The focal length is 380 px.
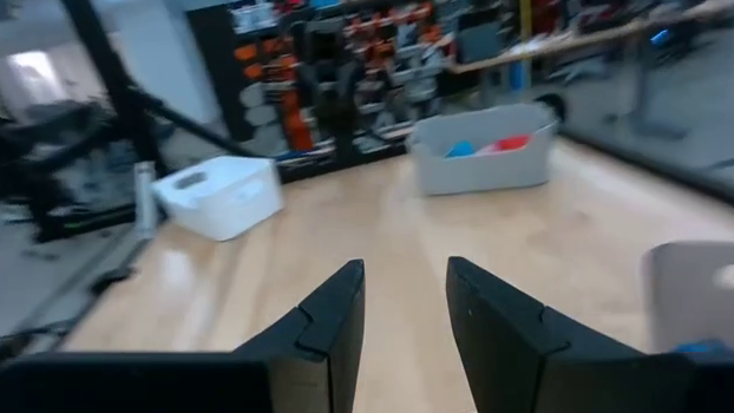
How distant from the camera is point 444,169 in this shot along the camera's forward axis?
47.9cm

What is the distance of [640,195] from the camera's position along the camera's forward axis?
15.28 inches

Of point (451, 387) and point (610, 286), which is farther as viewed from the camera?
point (610, 286)

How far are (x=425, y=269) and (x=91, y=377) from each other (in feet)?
1.116

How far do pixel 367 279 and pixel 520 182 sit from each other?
0.786 ft

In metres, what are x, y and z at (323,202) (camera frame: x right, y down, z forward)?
(-0.062, -0.006, 0.549)

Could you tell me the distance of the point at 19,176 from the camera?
2.293 feet

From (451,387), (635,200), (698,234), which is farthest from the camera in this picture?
(635,200)

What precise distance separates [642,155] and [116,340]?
0.618 m

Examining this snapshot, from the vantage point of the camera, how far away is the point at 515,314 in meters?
0.070

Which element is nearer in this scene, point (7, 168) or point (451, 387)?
point (451, 387)

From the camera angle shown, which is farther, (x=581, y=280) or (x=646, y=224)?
(x=646, y=224)

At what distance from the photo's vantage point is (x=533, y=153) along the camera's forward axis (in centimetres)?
46.2

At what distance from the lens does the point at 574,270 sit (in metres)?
0.316

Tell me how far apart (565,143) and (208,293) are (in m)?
0.503

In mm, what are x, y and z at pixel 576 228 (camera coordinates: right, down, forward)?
(200, 21, 364)

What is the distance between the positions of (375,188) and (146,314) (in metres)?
0.319

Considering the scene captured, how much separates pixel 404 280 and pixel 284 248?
0.168 m

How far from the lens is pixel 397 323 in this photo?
309 mm

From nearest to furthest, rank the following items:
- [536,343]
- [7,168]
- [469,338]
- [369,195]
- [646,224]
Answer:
[536,343], [469,338], [646,224], [369,195], [7,168]

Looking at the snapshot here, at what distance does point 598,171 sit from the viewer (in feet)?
1.469

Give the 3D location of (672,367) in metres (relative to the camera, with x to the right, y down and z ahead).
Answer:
(0.029, 0.015, 0.036)

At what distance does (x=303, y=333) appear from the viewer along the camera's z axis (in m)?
0.063
